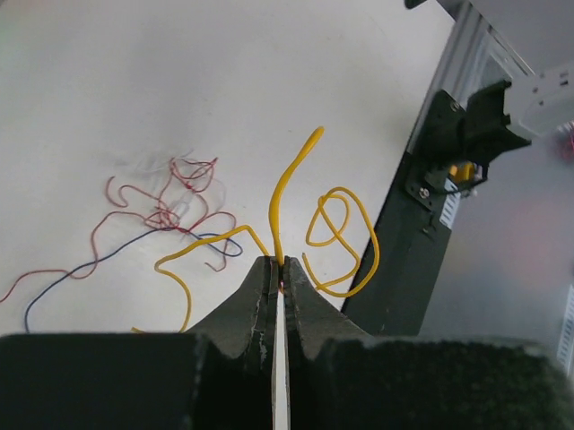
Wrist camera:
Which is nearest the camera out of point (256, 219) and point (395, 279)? point (256, 219)
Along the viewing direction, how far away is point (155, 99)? about 415 millimeters
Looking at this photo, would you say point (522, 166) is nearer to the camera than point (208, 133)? nope
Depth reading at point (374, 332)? about 513 millimeters
